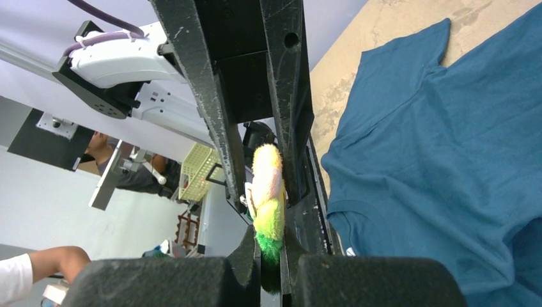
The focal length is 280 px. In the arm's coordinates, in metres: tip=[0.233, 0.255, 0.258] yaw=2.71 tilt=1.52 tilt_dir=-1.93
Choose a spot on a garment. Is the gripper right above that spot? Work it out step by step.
Garment: pixel (431, 161)
Going straight down, the gripper lands at: (484, 298)
Offset right in the image ≈ 0.017 m (measured parallel to the ground, though from here the point appears left of the landing spot)
Offset up in the image ≈ 0.151 m
Image right, in the arm's axes = (cos(yaw), sin(yaw)) = (cos(2.71), sin(2.71)) = (-0.908, 0.418)
Image up, in the arm's axes = (-sin(yaw), cos(yaw)) = (-0.418, -0.908)
Move = offset right · image right + offset up · image up = 0.017 · (-0.908, 0.418) + 0.151 · (-0.418, -0.908) = (-0.079, -0.130) m
Target = tip + move = (0.233, 0.255) + (-0.079, -0.130) = (0.154, 0.125) m
Distance to move = √((-0.079)² + (-0.130)²) = 0.152 m
Lined up (within 0.02 m)? 0.152 ≥ 0.02, so no
